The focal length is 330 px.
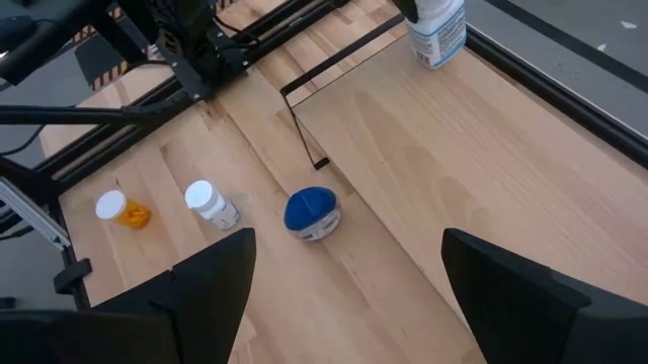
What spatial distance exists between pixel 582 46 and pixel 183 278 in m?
1.616

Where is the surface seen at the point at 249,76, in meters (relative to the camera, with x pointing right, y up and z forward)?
(-0.134, 0.203, 0.616)

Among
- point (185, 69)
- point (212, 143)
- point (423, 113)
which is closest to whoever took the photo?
point (423, 113)

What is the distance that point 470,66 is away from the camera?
35.6 cm

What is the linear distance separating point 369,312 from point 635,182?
295 millimetres

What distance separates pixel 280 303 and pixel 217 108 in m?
0.365

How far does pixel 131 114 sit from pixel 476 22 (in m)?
1.373

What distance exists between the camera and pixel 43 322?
35 millimetres

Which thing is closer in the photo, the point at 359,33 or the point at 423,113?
the point at 423,113

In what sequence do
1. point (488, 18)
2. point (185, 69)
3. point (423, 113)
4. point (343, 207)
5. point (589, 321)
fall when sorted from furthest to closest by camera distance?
point (488, 18) → point (185, 69) → point (343, 207) → point (423, 113) → point (589, 321)

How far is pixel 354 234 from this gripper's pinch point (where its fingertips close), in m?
0.352

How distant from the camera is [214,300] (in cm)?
7.4

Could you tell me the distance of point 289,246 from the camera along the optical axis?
46.7cm

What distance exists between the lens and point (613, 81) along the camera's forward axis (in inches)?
44.91

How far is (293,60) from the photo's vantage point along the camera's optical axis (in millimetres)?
613

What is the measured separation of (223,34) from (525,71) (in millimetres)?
534

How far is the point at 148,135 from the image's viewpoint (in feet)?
1.985

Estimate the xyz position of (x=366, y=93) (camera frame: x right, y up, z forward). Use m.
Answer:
(0.050, 0.101, 0.367)

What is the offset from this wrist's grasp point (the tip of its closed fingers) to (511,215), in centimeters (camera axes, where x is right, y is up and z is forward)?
(15.5, -0.9, 17.4)

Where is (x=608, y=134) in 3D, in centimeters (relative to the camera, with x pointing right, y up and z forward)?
(37.8, 6.5, 42.8)

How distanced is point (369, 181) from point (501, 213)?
0.395 ft

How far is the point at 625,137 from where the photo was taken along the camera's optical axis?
0.418 m

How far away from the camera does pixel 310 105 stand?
373 millimetres

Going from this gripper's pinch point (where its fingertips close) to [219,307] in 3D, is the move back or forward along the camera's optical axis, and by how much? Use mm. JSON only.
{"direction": "back", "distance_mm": 32}

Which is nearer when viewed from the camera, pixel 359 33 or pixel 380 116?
pixel 380 116

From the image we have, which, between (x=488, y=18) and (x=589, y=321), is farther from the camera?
(x=488, y=18)

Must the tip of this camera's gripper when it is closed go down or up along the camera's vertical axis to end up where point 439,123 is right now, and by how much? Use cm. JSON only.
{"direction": "up", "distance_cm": 8.0}
